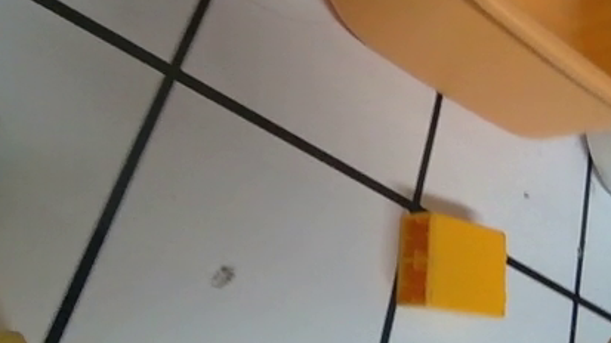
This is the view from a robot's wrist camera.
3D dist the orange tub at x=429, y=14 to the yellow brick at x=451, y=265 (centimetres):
8.3
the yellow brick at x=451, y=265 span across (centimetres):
4.2
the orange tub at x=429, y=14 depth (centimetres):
17.6
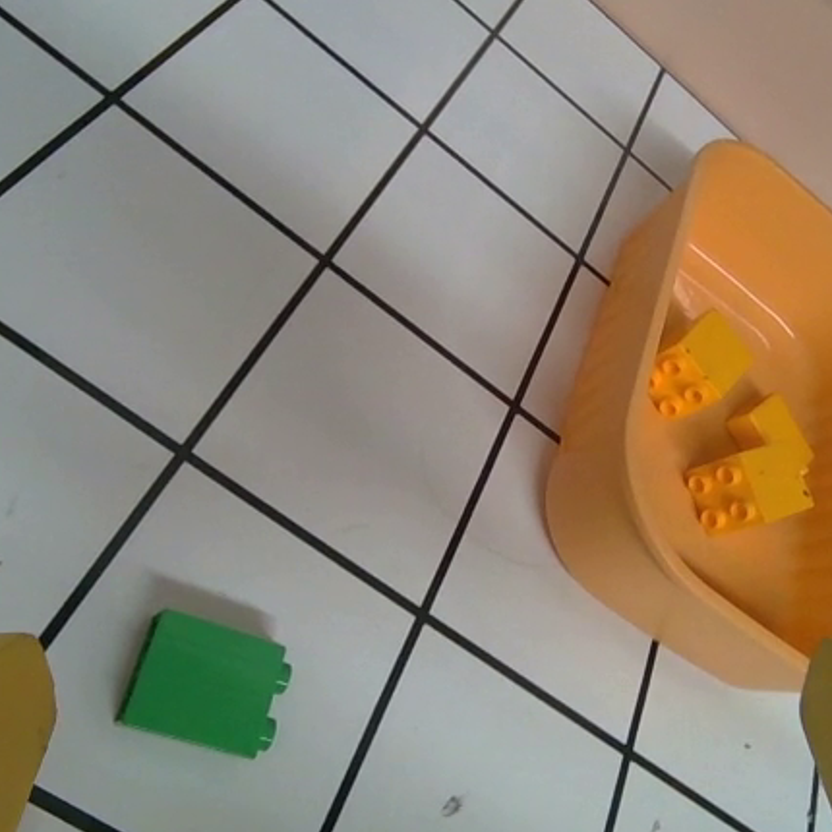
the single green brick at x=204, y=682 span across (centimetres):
4.0
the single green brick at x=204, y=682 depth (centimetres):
21.2
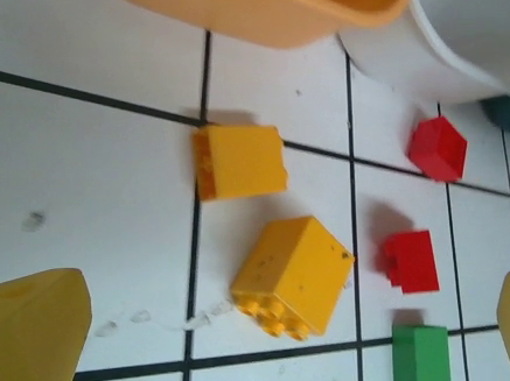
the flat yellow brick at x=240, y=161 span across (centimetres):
4.1
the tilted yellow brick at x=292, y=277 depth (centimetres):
18.5
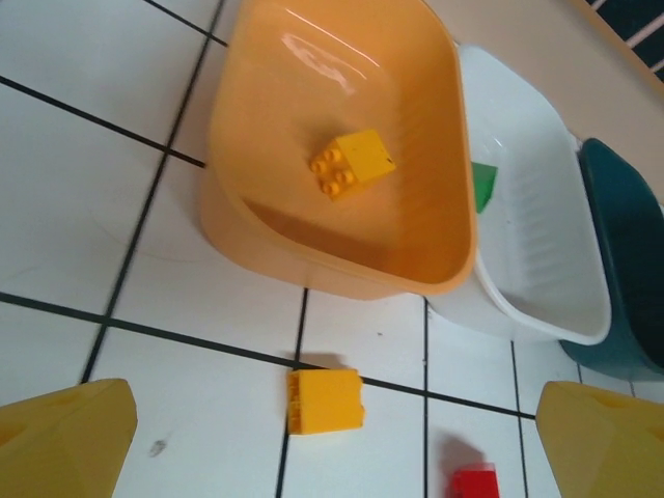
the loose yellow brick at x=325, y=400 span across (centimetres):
4.1
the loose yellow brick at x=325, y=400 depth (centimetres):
21.6
